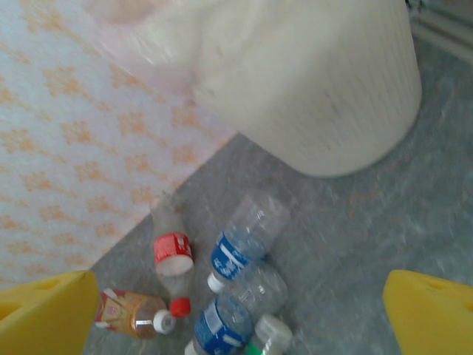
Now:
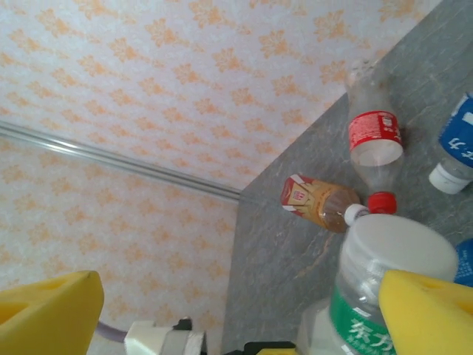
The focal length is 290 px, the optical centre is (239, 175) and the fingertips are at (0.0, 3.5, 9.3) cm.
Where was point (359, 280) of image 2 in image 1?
out of view
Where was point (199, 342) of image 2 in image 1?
out of view
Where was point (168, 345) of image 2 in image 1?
out of view
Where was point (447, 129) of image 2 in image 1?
[212, 251]
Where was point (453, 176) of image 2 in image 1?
[219, 282]
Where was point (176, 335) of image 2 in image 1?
out of view
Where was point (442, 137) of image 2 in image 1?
[210, 257]
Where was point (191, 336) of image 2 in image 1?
out of view
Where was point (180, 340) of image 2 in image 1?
out of view
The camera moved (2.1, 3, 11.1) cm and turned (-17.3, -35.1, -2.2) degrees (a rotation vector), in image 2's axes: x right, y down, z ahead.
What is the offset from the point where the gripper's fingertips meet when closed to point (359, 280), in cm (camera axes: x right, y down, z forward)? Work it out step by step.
In image 1: out of view, so can't triangulate
Depth ≈ 12.2 cm
Right of the camera = (x - centre x) · depth / focal length = (359 - 239) · 12.2 / 290 = 5.0 cm
Down from the camera = (y - centre y) · depth / focal length = (280 - 175) · 12.2 / 290 = 4.4 cm
From the fingertips = (right, down, depth) - fingertips = (5.0, 4.4, 12.2) - (0.0, 3.5, 9.3) = (5.0, 0.9, 2.9) cm
Is that point where the fingertips would close? no
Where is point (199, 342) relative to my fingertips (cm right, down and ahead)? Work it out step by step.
In image 1: out of view, so can't triangulate
Depth ≈ 16.5 cm
Right of the camera = (x - centre x) · depth / focal length = (199 - 239) · 16.5 / 290 = -2.3 cm
Down from the camera = (y - centre y) · depth / focal length = (342 - 175) · 16.5 / 290 = 9.5 cm
From the fingertips = (right, down, depth) - fingertips = (-2.3, 9.5, 16.5) - (0.0, 3.5, 9.3) = (-2.3, 6.0, 7.2) cm
Is that point where the fingertips would close? no
